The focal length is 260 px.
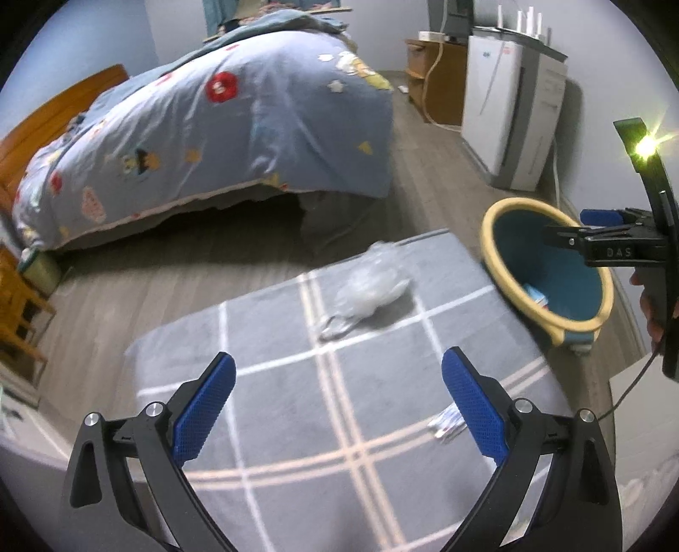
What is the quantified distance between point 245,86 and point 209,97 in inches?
3.43

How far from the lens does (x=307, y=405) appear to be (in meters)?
0.25

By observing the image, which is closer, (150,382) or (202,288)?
(150,382)

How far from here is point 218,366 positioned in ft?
0.31

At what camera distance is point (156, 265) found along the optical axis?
2.374ft

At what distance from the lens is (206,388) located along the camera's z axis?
82 millimetres

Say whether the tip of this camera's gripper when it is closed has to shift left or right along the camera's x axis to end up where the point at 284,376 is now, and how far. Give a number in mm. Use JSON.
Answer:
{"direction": "left", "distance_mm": 61}

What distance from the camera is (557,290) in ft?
1.29

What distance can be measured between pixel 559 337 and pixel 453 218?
565 mm

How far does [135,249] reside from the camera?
79.2 centimetres

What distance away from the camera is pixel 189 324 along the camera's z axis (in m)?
0.32

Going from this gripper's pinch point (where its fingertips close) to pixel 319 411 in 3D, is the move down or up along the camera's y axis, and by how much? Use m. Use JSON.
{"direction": "down", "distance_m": 0.101}

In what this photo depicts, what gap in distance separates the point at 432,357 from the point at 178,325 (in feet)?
1.10

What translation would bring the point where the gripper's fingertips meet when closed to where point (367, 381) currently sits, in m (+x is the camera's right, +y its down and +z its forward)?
(0.030, 0.072, 0.132)

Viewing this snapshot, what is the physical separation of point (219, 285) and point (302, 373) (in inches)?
18.76

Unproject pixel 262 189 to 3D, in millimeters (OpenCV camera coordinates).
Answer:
(-187, -220, 586)

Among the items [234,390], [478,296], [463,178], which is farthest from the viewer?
[463,178]

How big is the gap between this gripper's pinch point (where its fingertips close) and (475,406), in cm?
7.3

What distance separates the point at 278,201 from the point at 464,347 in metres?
0.75

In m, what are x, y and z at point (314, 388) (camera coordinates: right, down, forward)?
(-0.028, 0.116, 0.263)

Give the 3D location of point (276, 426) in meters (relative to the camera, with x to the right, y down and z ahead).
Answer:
(-0.067, 0.153, 0.240)

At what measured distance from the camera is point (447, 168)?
892mm

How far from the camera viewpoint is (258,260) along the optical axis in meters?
0.69

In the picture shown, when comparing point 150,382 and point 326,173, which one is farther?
point 326,173

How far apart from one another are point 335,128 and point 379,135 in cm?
8.8

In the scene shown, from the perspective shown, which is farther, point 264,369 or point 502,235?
point 502,235

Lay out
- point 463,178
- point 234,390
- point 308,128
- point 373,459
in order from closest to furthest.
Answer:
point 373,459, point 234,390, point 308,128, point 463,178
